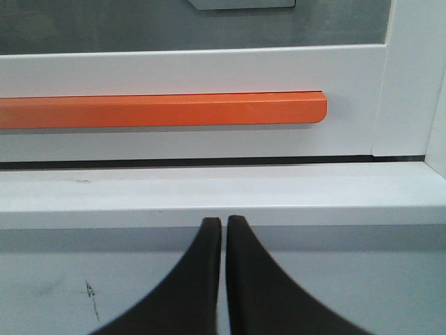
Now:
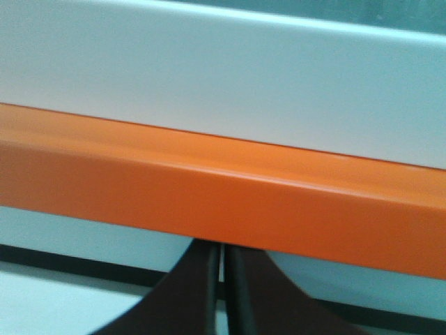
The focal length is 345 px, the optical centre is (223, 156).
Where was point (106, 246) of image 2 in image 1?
[129, 149]
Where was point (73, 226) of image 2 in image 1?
[113, 144]
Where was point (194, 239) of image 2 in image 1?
on the gripper
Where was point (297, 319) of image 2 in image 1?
on the gripper
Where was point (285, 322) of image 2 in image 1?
on the gripper
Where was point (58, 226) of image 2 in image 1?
[106, 145]
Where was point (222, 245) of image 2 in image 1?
on the gripper
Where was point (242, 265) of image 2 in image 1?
on the gripper
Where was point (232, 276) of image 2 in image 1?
on the gripper
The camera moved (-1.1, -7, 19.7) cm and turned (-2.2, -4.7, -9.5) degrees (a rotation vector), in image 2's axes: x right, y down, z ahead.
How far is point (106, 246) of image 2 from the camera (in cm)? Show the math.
Match in image 1: (129, 149)
Lens distortion: small
Without the rotation = (129, 149) rotated by (2.2, 4.7, 9.5) degrees = (162, 123)
Disparity in y = 123 - 246 = -123 px
Pixels from centre = 123 - 156 = -33 px
Depth = (focal length * move down - pixels from centre * move ahead) / disparity = (345 * (-7) - (-33) * 19.7) / (-123) = (-2415 - (-650.1)) / (-123) = -1764.9 / (-123) = 14.3 cm
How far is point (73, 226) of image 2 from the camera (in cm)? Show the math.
Match in image 1: (113, 144)
Lens distortion: small
Without the rotation = (113, 144) rotated by (2.2, 4.7, 9.5) degrees = (148, 116)
Disparity in y = 116 - 226 = -110 px
Pixels from centre = 116 - 156 = -40 px
Depth = (focal length * move down - pixels from centre * move ahead) / disparity = (345 * (-7) - (-40) * 19.7) / (-110) = (-2415 - (-788)) / (-110) = -1627 / (-110) = 14.8 cm
